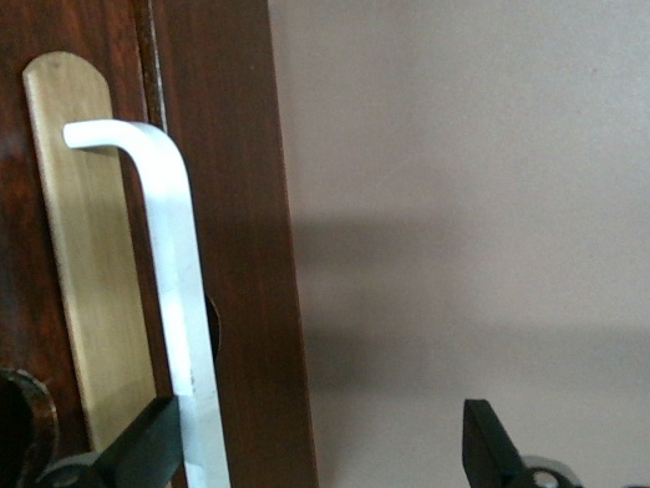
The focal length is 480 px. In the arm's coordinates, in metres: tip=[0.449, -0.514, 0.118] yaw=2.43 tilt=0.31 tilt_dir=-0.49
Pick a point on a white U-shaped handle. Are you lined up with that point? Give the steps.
White U-shaped handle: at (155, 154)
Going straight down, the gripper lands at: (398, 313)
Error right in the picture ≈ -0.036 m
Error up in the picture ≈ 0.091 m
Picture right, in the arm's axes = (cos(yaw), sin(yaw)) = (cos(2.43), sin(2.43)) = (-0.757, 0.653)
Picture up, in the arm's axes = (-sin(yaw), cos(yaw)) = (-0.653, -0.757)
Move = error right * picture right + error up * picture up = -0.036 * (-0.757, 0.653) + 0.091 * (-0.653, -0.757) = (-0.032, -0.092) m
Goal = tip + move = (0.449, -0.514) + (-0.032, -0.092) = (0.417, -0.606) m
Distance to move = sqrt((-0.032)^2 + (-0.092)^2) = 0.097 m
Lined up (within 0.02 m)? 0.097 >= 0.02, so no
